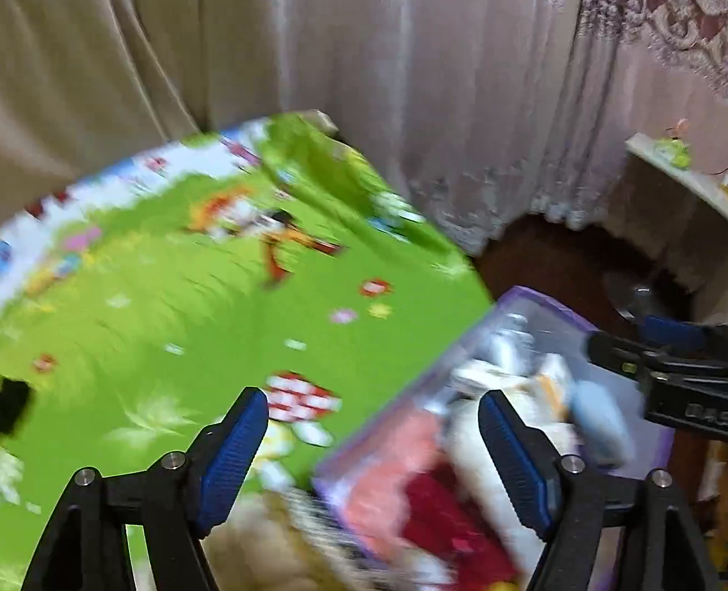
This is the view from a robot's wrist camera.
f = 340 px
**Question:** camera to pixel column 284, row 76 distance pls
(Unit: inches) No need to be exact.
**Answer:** around 22 inches

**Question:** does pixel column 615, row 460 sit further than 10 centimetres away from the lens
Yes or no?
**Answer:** yes

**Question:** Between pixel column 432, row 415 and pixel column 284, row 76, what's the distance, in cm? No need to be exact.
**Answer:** around 65 centimetres

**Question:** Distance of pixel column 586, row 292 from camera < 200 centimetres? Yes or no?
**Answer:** yes

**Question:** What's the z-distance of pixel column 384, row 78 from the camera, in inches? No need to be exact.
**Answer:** around 25 inches

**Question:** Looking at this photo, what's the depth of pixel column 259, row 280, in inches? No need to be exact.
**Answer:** around 14 inches

